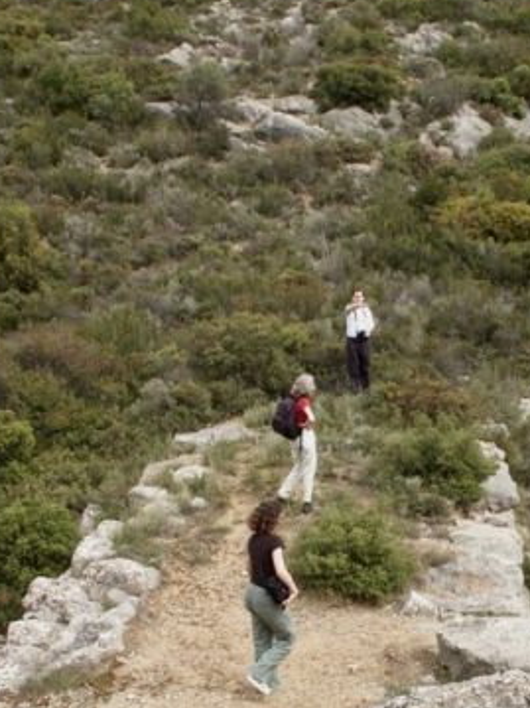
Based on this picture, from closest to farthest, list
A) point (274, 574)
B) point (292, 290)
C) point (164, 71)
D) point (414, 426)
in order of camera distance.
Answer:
point (274, 574), point (414, 426), point (292, 290), point (164, 71)

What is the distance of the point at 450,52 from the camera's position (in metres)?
24.1

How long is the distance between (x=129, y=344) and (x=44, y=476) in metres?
3.26

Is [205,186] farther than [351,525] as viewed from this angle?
Yes

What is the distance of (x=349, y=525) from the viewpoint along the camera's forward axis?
350 inches

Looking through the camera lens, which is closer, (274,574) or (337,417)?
(274,574)

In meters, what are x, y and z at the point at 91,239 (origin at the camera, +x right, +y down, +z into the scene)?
(-2.92, -1.93, 16.98)

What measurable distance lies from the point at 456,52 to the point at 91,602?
1906 centimetres

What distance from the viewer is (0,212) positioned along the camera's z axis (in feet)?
53.0

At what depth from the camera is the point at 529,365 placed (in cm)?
1369

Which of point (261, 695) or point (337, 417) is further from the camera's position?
point (337, 417)

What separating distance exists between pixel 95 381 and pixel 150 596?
451cm

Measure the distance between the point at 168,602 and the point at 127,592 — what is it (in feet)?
1.22

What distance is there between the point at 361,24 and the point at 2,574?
1951 centimetres

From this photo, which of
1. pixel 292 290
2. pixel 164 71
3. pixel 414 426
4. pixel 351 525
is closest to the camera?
pixel 351 525

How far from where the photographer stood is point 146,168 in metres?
19.4

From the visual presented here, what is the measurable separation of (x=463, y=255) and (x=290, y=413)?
795 centimetres

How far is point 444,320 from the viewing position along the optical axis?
14.6m

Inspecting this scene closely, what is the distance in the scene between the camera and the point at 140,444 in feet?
38.2

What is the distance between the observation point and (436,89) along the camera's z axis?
21895 millimetres

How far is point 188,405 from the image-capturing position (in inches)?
491

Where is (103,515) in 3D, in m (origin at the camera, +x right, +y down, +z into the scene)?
(-1.64, 1.64, 10.15)

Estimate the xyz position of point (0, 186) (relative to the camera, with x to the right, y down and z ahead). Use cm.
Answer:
(-476, -302, 1823)
